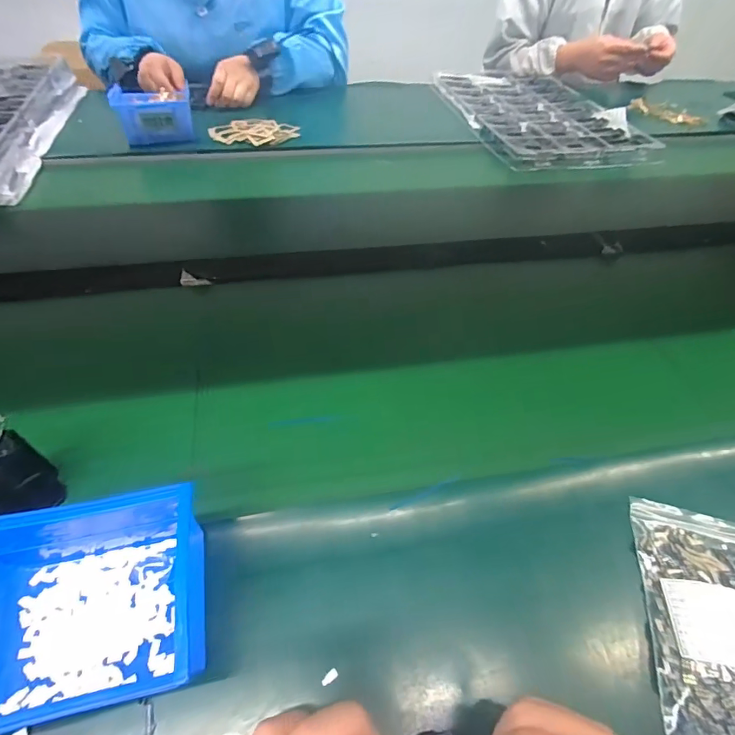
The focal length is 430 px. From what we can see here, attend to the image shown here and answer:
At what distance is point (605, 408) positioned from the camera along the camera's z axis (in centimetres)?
71.1

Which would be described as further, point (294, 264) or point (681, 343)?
point (681, 343)

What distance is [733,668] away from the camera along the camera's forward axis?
27.8 cm

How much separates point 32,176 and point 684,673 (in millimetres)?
937

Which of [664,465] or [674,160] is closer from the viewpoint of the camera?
[664,465]

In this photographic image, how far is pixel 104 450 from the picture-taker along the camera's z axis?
1.223 feet

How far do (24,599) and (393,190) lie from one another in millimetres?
792

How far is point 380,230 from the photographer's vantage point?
2.868ft

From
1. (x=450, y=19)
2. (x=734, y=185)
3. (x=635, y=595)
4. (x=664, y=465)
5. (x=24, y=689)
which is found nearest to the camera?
(x=24, y=689)

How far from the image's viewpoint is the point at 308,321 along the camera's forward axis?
1.975 feet

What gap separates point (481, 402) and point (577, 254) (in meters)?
0.277

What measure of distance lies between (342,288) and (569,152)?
46.5cm

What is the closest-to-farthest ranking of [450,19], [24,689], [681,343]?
[24,689] → [681,343] → [450,19]

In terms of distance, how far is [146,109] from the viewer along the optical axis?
27.40 inches

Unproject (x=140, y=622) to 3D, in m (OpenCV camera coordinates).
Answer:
(-0.150, 0.168, 0.284)

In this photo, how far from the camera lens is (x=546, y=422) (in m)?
0.736

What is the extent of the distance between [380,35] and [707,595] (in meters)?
2.466

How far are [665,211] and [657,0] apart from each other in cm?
51.3

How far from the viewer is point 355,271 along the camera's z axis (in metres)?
0.626

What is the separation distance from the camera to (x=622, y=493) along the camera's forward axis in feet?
1.172

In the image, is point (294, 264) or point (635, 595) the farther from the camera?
point (294, 264)

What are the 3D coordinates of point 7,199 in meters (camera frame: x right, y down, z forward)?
(-0.507, -0.237, 0.607)

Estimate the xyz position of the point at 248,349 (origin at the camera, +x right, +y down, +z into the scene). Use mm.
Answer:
(-153, -23, 554)
